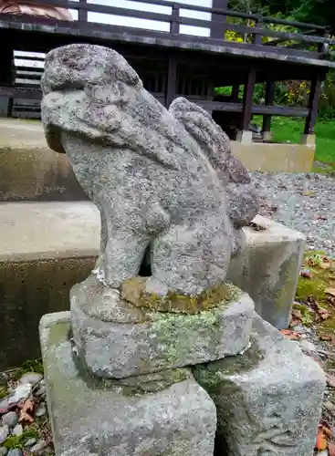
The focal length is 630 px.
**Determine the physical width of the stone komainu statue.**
35 cm

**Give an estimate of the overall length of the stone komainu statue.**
69 cm

